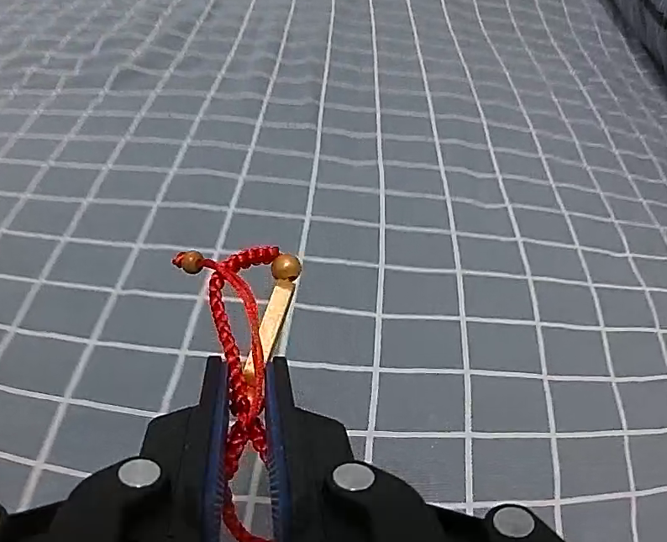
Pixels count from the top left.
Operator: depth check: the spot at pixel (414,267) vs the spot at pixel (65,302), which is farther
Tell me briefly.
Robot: That would be the spot at pixel (414,267).
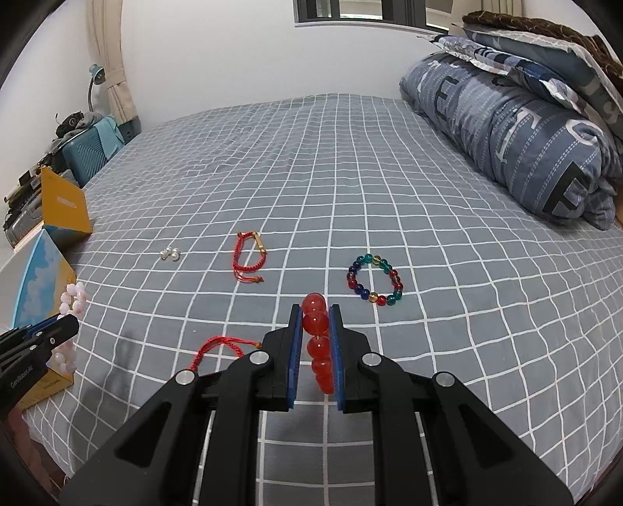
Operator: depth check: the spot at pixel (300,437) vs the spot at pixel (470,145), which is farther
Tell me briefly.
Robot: That would be the spot at pixel (470,145).
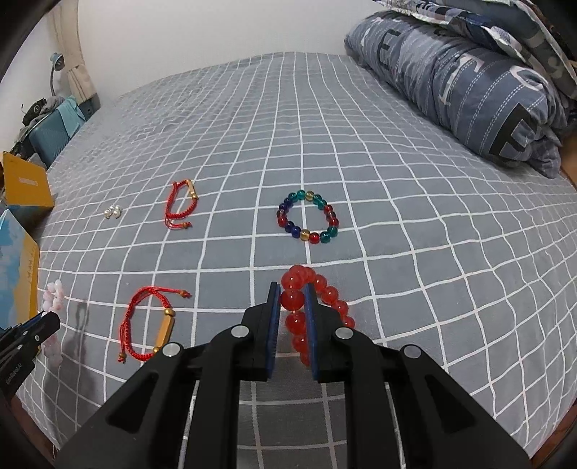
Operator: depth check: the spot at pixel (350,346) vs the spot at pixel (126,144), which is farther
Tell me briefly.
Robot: That would be the spot at pixel (126,144).
